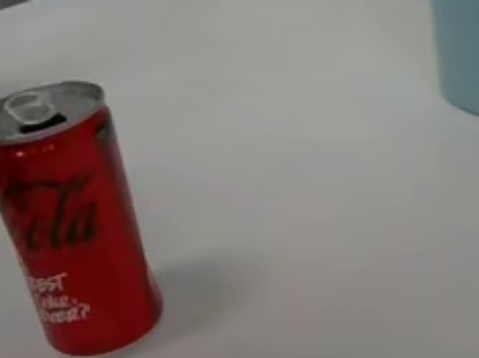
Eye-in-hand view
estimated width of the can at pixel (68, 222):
4.7 cm
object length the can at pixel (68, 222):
11.0 cm
